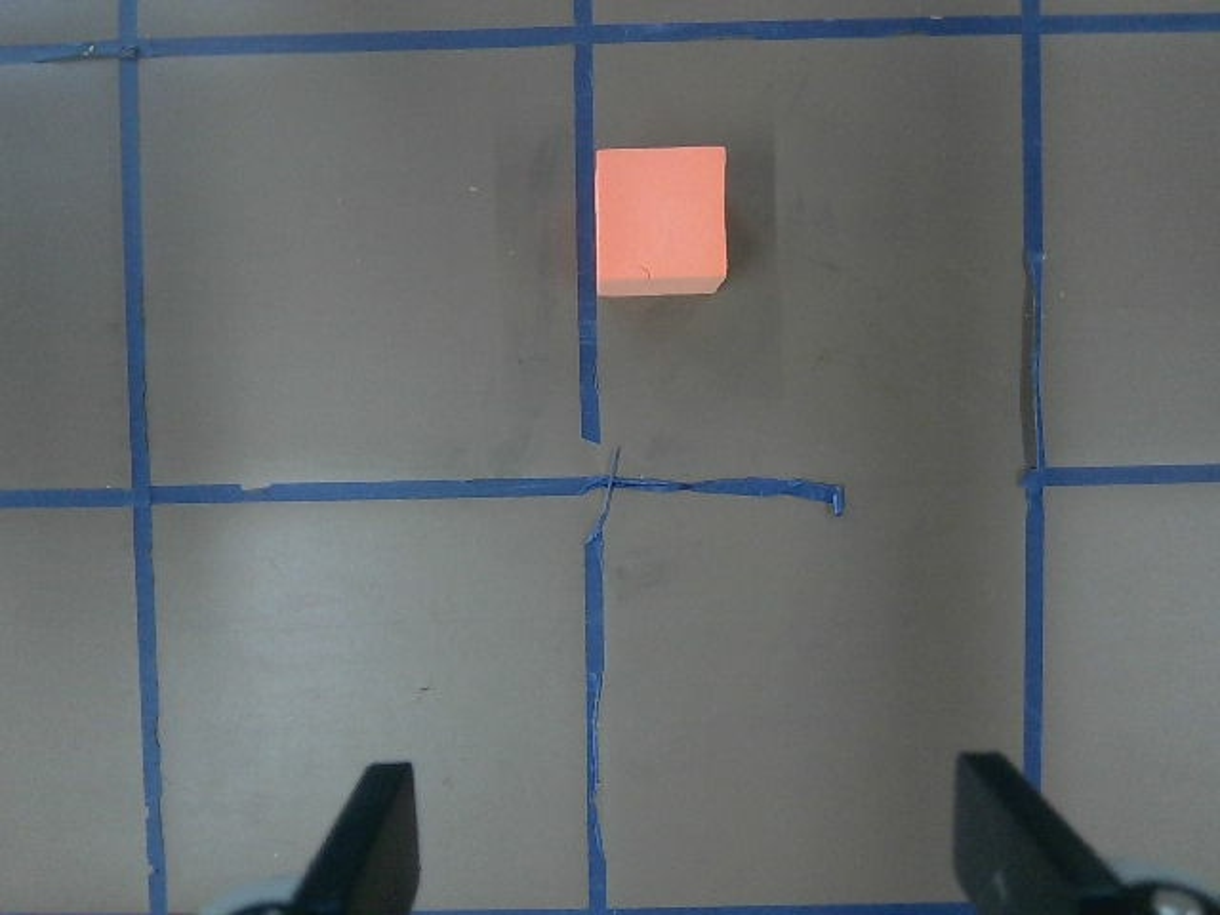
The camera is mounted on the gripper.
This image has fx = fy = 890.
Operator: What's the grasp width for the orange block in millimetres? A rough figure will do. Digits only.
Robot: 60
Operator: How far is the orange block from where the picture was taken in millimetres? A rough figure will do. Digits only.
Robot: 415
